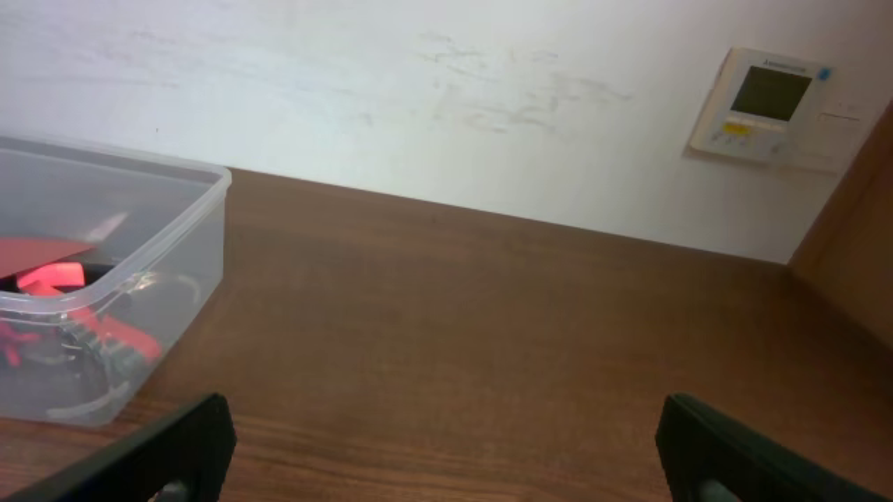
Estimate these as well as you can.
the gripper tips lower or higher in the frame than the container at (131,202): lower
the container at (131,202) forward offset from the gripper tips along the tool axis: 10.7 inches
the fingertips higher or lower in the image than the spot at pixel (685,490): higher
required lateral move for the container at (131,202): left
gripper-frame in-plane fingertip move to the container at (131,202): left by 10.0 inches and down by 1.8 inches
